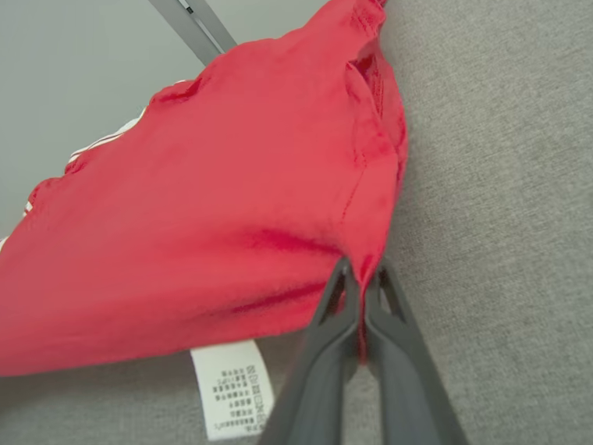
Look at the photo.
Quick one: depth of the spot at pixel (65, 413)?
231 mm
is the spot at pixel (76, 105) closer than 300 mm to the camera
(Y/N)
N
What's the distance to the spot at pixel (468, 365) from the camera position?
124 mm
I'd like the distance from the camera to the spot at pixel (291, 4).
682 mm
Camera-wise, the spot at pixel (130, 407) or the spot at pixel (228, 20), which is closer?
the spot at pixel (130, 407)
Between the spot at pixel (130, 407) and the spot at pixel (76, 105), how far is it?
792 mm
